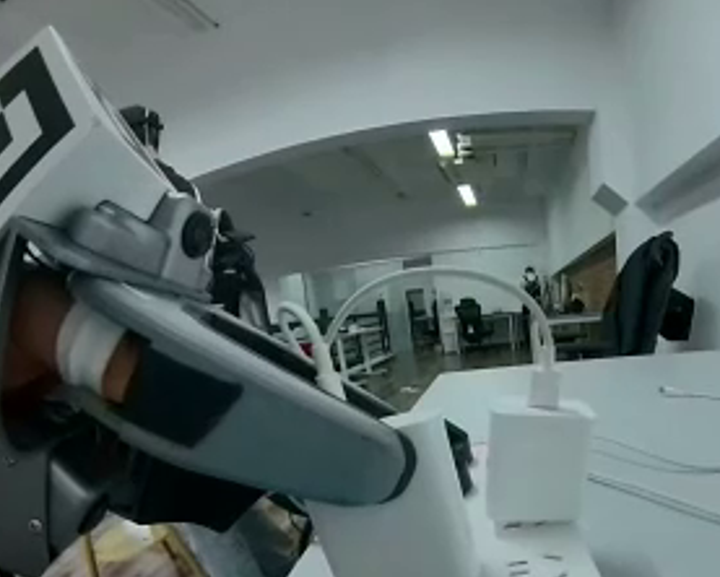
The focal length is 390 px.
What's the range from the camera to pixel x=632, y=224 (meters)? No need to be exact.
2.3 m
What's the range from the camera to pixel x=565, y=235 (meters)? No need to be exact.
4.8 m
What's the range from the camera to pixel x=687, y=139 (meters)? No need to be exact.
1.4 m
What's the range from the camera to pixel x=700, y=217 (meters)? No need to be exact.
1.5 m
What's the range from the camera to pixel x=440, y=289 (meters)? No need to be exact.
5.7 m
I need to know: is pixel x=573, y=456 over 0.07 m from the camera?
Yes
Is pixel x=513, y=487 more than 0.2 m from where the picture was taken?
No
